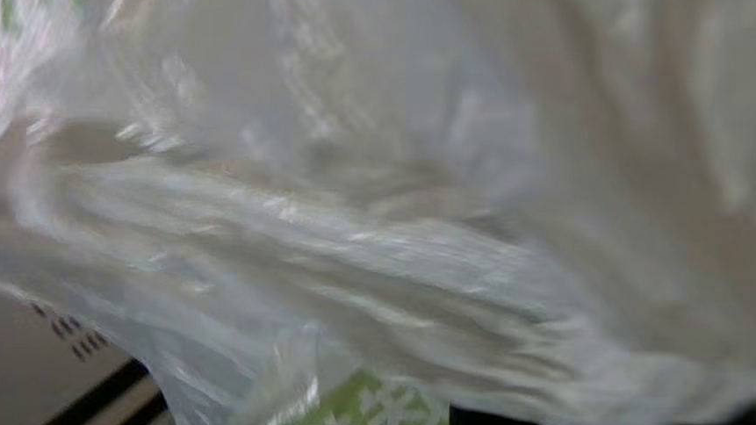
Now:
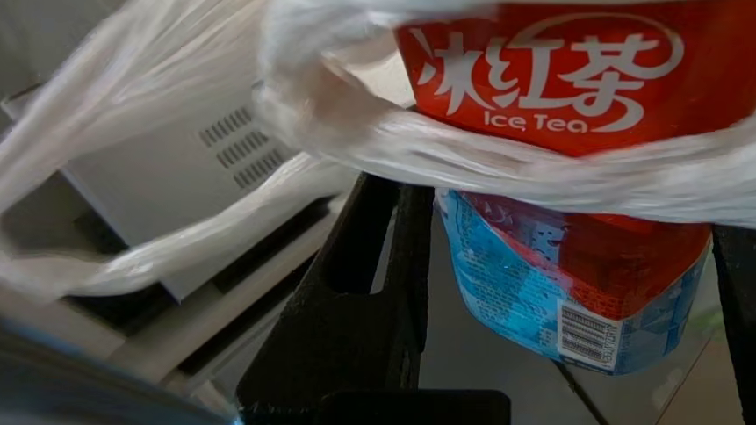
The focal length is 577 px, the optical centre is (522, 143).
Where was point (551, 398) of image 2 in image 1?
out of view
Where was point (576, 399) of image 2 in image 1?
out of view
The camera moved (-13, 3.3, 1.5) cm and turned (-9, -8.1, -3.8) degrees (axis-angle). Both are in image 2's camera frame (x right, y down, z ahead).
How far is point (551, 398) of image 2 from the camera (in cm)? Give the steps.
Match in image 1: out of view, so can't triangulate
Depth by eye ≈ 94.0 cm
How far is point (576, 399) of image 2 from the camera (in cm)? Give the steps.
Match in image 1: out of view, so can't triangulate
Depth by eye ≈ 96.4 cm
